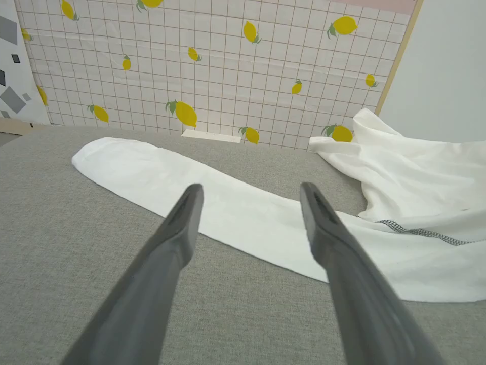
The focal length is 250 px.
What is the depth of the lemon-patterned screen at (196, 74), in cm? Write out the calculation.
Actual size ≈ 127.4 cm
Endpoints: (33, 74), (389, 74)
Size in pixels = 389 - 33 = 356 px
Depth = focal length * actual size / size in pixels = 250 * 127.4 / 356 = 89.5 cm
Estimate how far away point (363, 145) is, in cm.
39.9
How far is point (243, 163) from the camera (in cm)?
37.7
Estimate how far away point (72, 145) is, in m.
0.378
